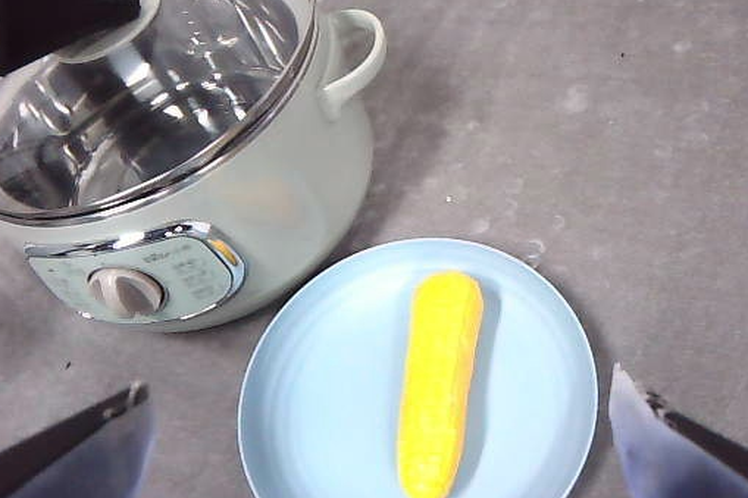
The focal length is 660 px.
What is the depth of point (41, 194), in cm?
42.7
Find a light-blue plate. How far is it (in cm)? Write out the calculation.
Pixel: (319, 409)
Opposite edges: (238, 409), (597, 409)
Size in pixels = 597 − 238 = 359 px
Actual size ≈ 19.7 cm
Distance = focal length × actual size ÷ size in pixels = 660 × 19.7 ÷ 359 = 36.2 cm
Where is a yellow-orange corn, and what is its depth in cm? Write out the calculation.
Pixel: (438, 381)
Opposite edges: (403, 385), (468, 392)
Size in pixels = √((468 − 403)² + (392 − 385)²) = 65 px
Actual size ≈ 3.5 cm
Distance = focal length × actual size ÷ size in pixels = 660 × 3.5 ÷ 65 = 35.5 cm
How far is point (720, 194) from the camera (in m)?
0.409
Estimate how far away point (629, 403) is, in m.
0.124
